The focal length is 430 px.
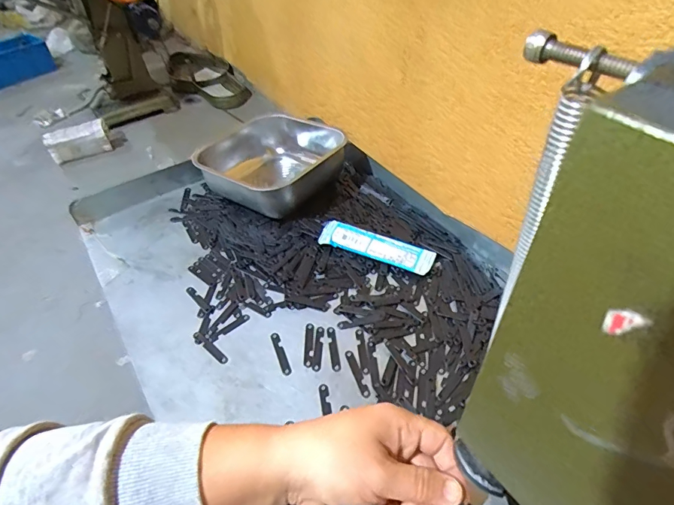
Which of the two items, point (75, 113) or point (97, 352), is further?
point (75, 113)

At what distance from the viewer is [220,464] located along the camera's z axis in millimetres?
265

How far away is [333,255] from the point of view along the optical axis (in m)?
0.52

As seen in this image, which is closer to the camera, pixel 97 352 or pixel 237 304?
pixel 237 304

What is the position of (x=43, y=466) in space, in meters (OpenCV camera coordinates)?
(-0.178, 0.130, 0.258)

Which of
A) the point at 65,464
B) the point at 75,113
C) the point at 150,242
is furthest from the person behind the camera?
the point at 75,113

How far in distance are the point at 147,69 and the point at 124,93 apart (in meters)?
0.18

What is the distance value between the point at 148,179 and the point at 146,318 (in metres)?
0.24

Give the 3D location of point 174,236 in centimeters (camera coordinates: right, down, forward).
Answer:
(-22.2, -2.2, 57.8)

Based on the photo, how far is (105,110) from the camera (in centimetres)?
222.0

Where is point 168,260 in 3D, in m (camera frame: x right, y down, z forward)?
(-0.215, 0.010, 0.543)

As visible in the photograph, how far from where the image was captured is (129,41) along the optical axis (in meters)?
2.14

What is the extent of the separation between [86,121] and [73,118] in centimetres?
8.8

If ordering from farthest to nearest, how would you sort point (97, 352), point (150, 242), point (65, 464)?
1. point (97, 352)
2. point (150, 242)
3. point (65, 464)

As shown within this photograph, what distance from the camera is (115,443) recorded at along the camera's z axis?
0.882ft

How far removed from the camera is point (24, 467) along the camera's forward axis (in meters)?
0.26

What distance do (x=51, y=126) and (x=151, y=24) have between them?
0.71 m

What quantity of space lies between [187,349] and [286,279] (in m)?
0.13

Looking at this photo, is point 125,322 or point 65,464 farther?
point 125,322

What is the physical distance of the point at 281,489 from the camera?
0.27 m

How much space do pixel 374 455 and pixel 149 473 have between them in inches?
5.52

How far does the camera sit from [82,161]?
208.4 cm

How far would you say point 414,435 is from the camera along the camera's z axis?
0.945ft
